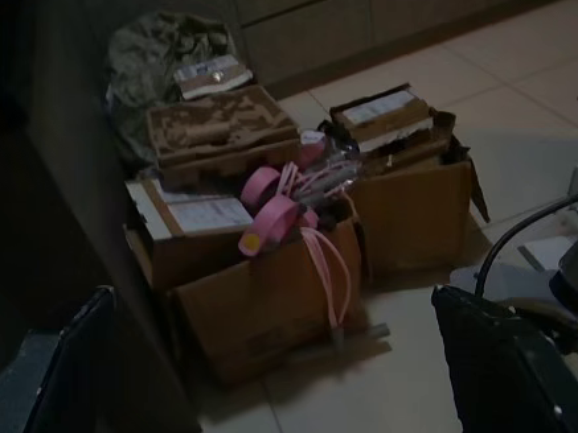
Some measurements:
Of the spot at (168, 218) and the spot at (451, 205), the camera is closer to the spot at (168, 218).
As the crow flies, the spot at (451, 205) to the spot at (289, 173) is 0.36 m.
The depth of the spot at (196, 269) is 0.97 m.
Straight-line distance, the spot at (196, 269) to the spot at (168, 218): 0.11 m.
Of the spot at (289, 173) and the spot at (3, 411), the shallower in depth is the spot at (3, 411).
